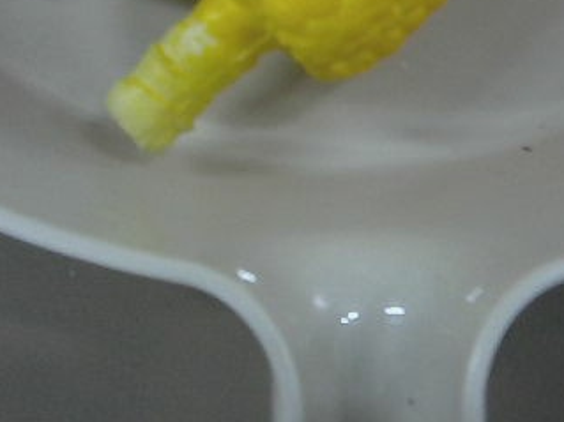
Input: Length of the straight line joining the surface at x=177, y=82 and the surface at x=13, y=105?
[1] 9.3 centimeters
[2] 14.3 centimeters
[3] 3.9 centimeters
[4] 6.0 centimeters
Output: 3
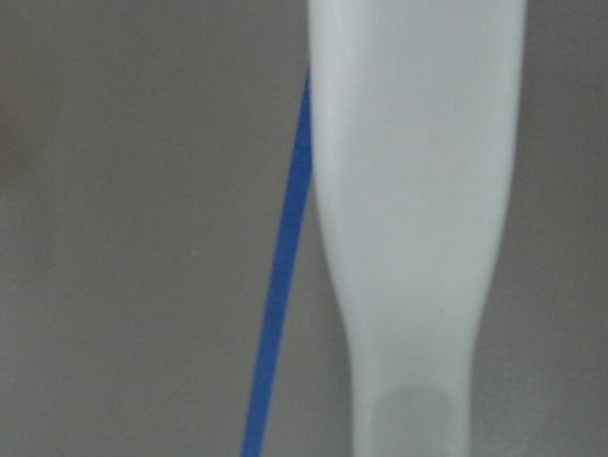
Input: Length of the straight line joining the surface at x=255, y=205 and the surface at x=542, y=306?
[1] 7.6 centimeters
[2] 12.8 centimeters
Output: 2
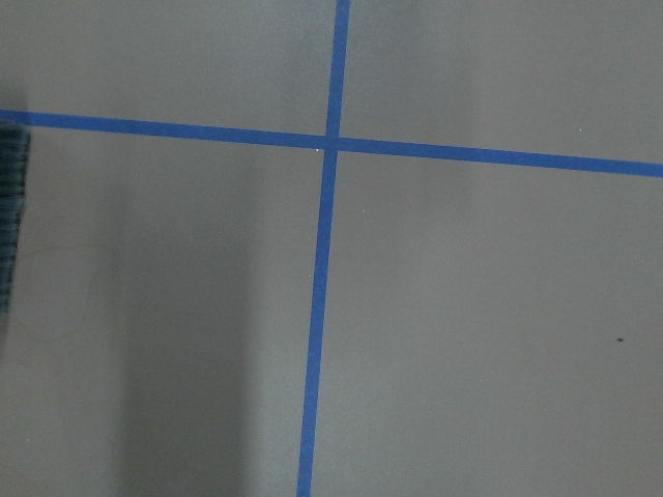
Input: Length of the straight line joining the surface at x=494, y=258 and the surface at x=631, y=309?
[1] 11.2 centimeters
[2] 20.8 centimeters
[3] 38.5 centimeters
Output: 1
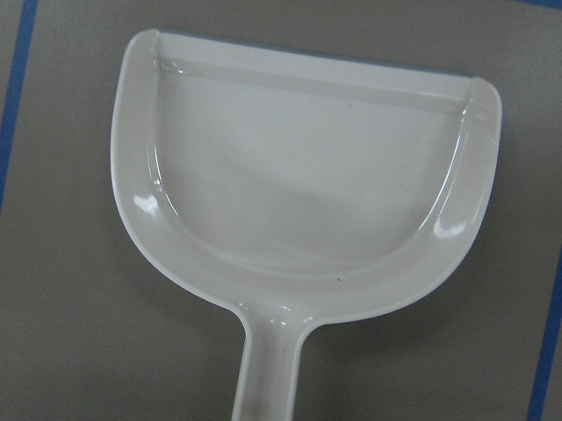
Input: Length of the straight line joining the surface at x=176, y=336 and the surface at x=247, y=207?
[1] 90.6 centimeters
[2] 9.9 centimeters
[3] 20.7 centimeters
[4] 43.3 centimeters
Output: 2
